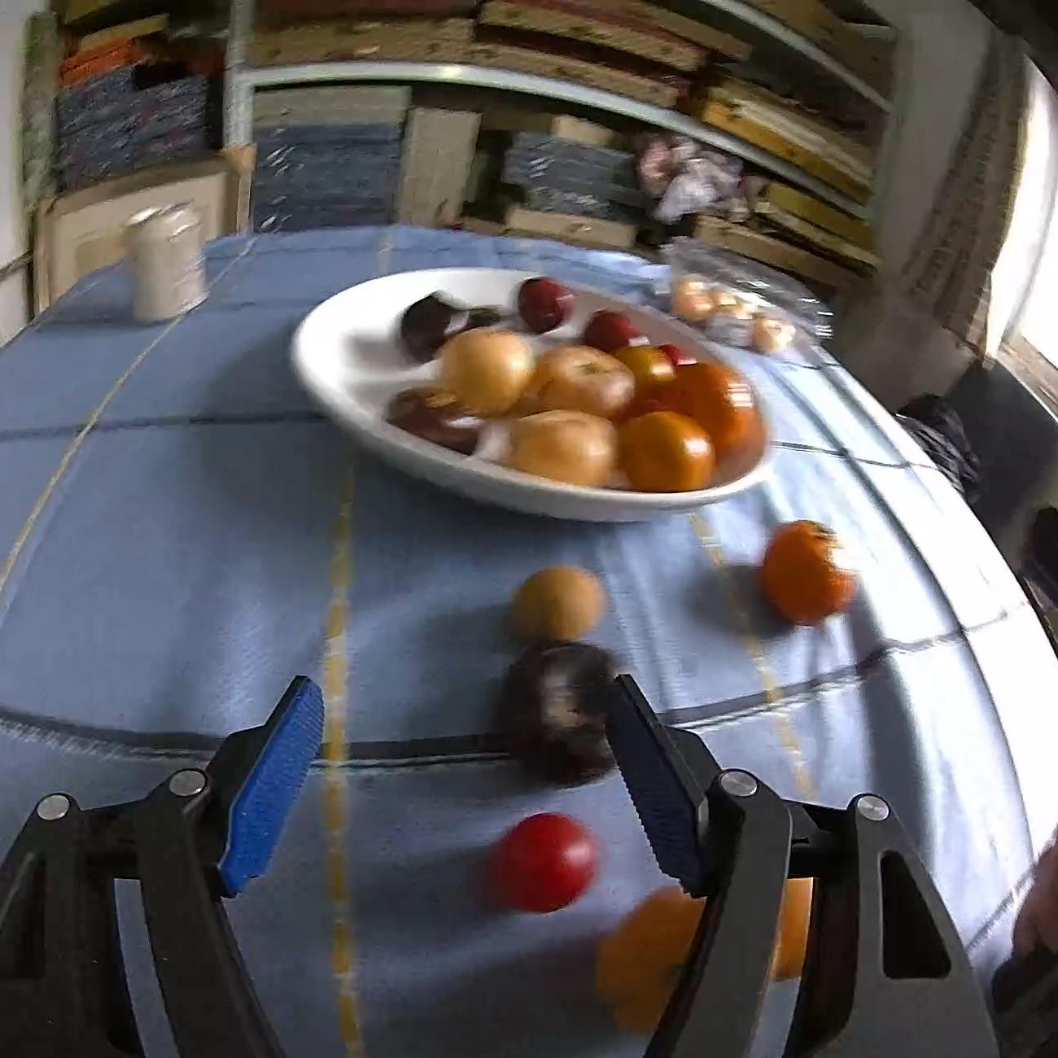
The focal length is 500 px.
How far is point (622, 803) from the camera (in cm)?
13.0
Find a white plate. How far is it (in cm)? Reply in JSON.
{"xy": [351, 361], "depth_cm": 24.6}
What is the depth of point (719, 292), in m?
0.418
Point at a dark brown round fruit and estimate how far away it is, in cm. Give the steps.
Location: (429, 413)
Edge pixels: (393, 398), (479, 432)
Apparent span = √((479 − 393)² + (432 − 398)²) = 92 px
True span ≈ 3.7 cm
Depth = focal length × true span / apparent span = 500 × 3.7 / 92 = 20.1 cm
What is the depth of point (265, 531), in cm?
18.2
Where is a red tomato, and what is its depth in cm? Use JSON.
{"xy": [542, 865], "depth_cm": 9.8}
